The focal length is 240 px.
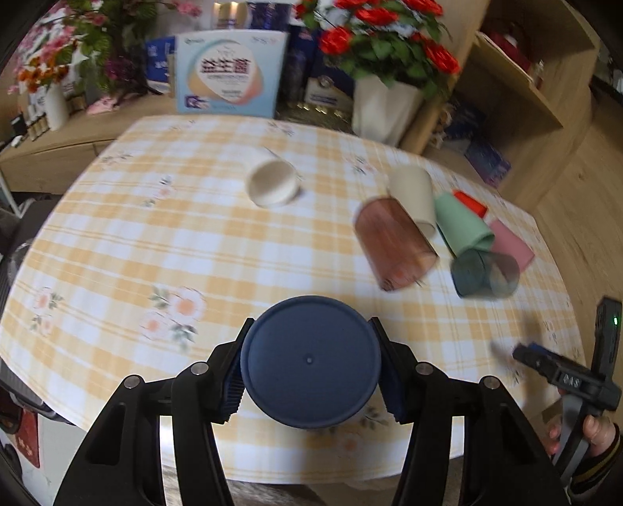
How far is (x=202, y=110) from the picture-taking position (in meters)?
0.514

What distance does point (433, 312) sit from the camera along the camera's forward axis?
0.259 meters

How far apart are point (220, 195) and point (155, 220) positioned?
0.306 feet

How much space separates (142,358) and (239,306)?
0.357 ft

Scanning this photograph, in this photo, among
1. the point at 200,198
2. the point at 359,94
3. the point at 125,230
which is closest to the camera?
the point at 125,230

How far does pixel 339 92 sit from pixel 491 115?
2.020ft

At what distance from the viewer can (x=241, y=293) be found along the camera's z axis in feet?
0.740

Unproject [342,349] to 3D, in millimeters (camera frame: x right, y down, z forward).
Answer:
(11, 35, 82)

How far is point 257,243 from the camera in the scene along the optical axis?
0.872ft

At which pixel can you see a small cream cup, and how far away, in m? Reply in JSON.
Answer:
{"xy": [274, 183], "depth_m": 0.295}

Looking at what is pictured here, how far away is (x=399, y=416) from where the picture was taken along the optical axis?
0.062 m

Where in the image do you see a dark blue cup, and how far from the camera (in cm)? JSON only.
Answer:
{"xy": [311, 362], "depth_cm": 8.0}

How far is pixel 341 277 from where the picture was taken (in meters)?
0.262

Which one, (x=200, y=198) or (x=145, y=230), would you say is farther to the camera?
(x=200, y=198)

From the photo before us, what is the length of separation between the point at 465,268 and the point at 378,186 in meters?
0.201

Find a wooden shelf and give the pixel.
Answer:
(522,88)

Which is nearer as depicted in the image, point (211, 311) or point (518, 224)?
point (211, 311)

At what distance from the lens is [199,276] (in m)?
0.226

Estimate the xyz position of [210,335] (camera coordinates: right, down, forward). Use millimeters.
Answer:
(-90, 73, 194)

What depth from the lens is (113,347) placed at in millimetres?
157
